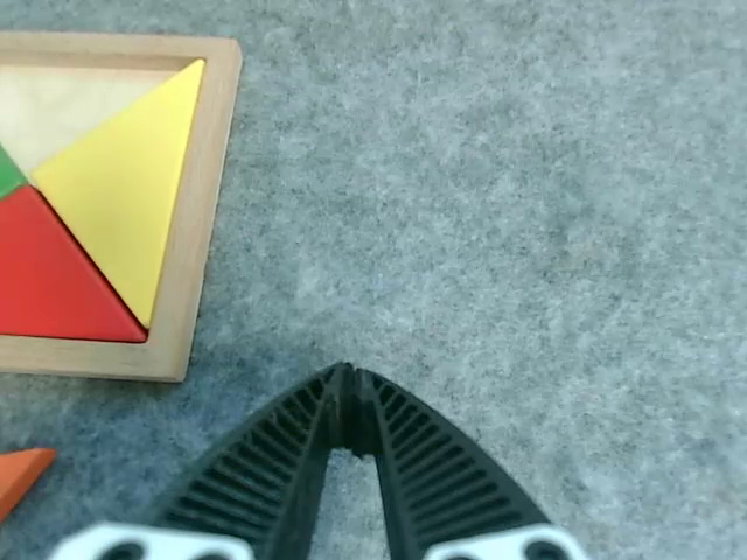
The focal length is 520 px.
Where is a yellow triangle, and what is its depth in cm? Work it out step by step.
Pixel: (112, 186)
Endpoints: (40, 166), (175, 194)
Span in the image = √((175 − 40)² + (194 − 166)²) = 138 px
True span ≈ 4.5 cm
Distance from the camera = focal length × true span / span in the image = 520 × 4.5 / 138 = 17.0 cm
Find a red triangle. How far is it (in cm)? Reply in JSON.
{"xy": [55, 294], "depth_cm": 15.5}
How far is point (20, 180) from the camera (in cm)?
16.8
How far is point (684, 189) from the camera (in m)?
0.173
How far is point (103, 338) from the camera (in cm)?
15.1
